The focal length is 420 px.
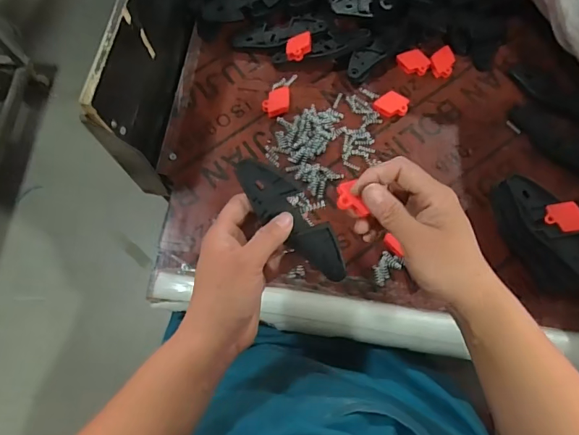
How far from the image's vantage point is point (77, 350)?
117.8 cm

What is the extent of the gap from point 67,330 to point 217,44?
3.167 ft

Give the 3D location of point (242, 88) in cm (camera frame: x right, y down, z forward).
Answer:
(-6.2, -17.0, 55.8)

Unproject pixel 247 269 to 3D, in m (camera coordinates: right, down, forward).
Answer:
(-0.031, 0.038, 0.309)

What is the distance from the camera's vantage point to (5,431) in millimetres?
1132

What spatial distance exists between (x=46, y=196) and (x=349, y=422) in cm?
121.6

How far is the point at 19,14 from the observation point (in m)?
1.457

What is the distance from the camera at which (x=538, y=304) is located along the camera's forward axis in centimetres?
47.4

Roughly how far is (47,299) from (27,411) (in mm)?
295

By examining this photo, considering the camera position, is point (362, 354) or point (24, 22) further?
point (24, 22)

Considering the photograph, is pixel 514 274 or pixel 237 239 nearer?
pixel 237 239

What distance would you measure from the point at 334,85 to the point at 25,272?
1.091 meters

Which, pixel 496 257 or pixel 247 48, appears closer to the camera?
pixel 496 257

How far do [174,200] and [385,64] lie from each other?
12.89 inches

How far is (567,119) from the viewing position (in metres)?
0.533

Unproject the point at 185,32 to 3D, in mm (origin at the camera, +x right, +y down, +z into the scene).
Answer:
(-142, -252, 577)

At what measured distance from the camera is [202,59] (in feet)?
1.882

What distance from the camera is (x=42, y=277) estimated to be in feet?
3.967

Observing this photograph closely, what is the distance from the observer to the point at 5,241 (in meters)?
1.254

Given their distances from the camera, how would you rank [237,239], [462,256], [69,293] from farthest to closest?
[69,293] → [237,239] → [462,256]

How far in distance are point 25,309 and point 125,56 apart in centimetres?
103.7

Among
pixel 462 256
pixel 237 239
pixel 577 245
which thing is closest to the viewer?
pixel 462 256

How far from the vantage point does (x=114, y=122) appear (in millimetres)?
430
